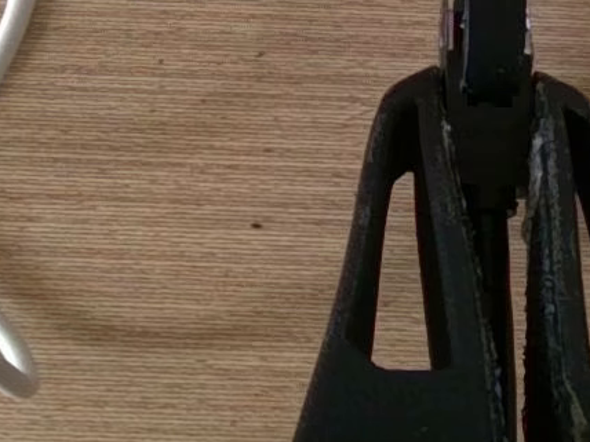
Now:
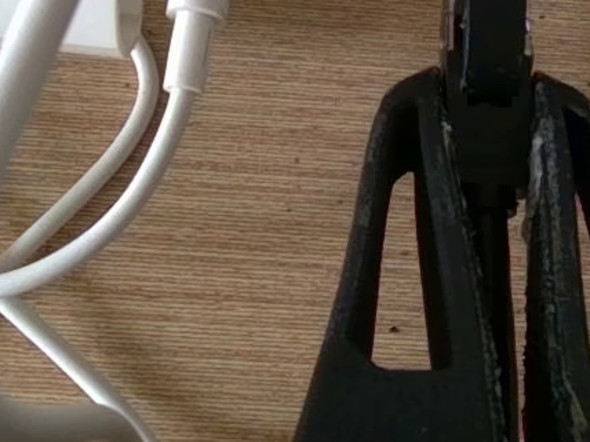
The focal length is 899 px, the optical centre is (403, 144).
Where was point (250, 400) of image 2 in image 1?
[111, 296]
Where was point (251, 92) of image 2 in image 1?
out of view
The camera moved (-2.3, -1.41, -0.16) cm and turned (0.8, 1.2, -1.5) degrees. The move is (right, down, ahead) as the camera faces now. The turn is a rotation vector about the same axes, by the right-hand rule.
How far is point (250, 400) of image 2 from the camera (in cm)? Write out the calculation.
Match in image 1: (111, 296)
Lens distortion: small
Without the rotation = (111, 296) rotated by (-0.8, -1.2, 1.5) degrees = (85, 302)
Disparity in x = 85 - 250 = -165 px
Pixels from centre = 85 - 403 = -318 px
Depth = (focal length × move right - pixels from centre × move ahead) / disparity = (899 × (-2.3) - (-318) × (-0.16)) / (-165) = (-2067.7 - 50.88) / (-165) = -2118.58 / (-165) = 12.8 cm
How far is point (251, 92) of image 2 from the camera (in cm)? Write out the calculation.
Match in image 1: out of view, so can't triangulate
Depth by eye ≈ 13.8 cm
